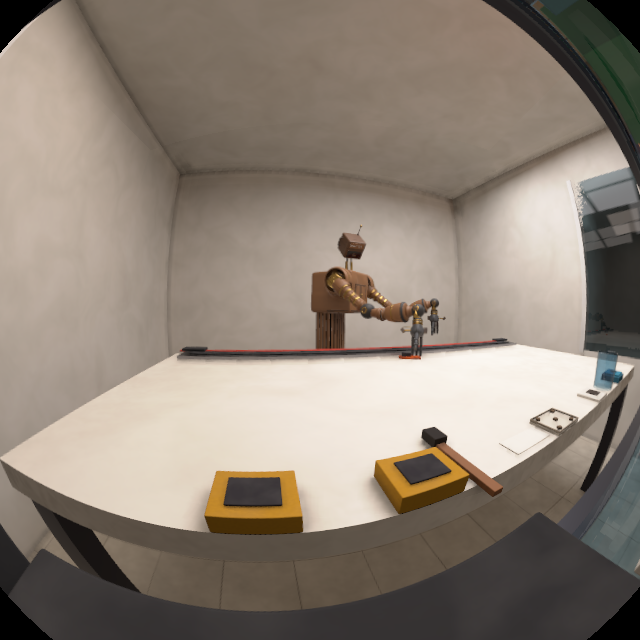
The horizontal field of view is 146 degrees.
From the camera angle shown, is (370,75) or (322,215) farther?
(322,215)

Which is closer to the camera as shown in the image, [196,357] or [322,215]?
[196,357]

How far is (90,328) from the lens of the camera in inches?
47.57

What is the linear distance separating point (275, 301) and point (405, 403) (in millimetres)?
2362

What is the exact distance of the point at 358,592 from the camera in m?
0.57

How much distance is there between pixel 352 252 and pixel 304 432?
1.60 m

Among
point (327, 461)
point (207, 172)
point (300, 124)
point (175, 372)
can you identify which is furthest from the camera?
point (207, 172)

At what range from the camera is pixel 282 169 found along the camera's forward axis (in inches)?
107.87

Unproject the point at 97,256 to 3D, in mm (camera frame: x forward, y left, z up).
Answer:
(1243, 1573, 449)

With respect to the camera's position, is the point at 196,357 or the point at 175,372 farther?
the point at 196,357

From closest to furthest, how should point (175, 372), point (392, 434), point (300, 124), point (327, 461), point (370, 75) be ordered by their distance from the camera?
point (327, 461) < point (392, 434) < point (175, 372) < point (370, 75) < point (300, 124)

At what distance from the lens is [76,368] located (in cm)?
103.0

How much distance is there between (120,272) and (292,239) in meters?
1.91

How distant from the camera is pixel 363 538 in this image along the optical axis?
0.830ft

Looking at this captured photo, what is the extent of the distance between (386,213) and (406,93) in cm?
177.9

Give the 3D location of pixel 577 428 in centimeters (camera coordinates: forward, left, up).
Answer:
(37.1, -69.3, -29.2)

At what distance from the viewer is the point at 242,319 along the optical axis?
2.81 m

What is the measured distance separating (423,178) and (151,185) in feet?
10.59

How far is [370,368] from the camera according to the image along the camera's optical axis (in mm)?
1104

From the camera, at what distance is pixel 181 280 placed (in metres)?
2.64

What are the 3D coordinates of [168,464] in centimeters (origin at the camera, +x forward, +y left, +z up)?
(34.0, 27.1, -25.8)

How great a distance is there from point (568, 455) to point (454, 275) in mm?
2829

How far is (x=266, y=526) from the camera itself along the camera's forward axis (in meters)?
0.23
